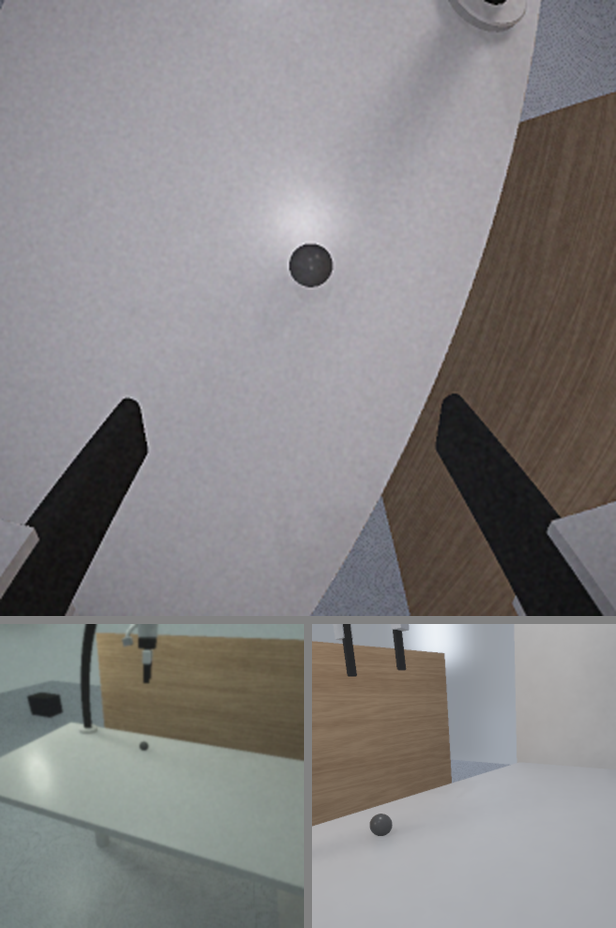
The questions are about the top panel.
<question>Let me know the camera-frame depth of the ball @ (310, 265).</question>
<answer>Approximately 0.349 meters.</answer>
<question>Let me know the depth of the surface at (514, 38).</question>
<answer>Approximately 0.330 meters.</answer>
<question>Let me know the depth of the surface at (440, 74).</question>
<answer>Approximately 0.343 meters.</answer>
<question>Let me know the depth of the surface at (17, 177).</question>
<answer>Approximately 0.358 meters.</answer>
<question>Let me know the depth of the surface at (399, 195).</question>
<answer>Approximately 0.373 meters.</answer>
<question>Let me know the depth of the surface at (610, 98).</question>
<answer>Approximately 0.602 meters.</answer>
